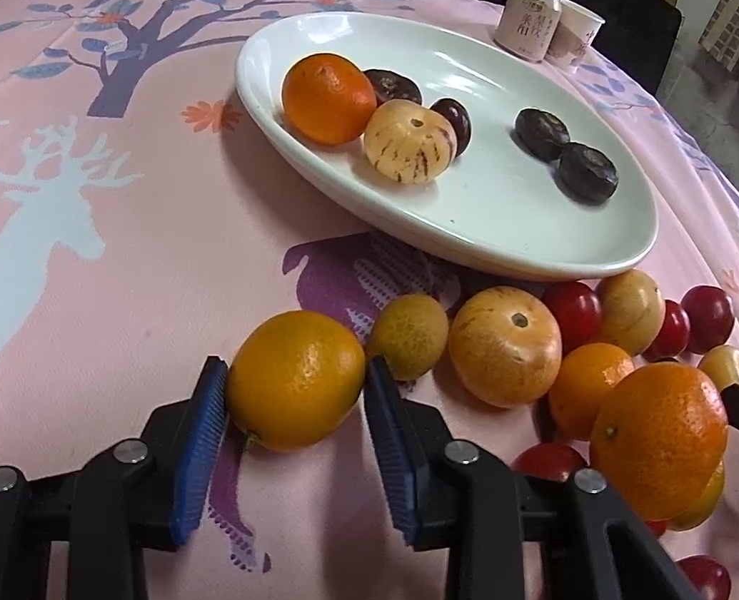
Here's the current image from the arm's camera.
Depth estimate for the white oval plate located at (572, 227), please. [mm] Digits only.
223
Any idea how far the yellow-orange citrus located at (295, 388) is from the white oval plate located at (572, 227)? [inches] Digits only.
7
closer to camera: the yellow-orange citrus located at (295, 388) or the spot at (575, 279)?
yellow-orange citrus located at (295, 388)
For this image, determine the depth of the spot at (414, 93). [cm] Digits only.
23
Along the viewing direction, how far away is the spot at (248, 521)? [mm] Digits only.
109
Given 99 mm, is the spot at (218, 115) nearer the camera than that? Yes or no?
no
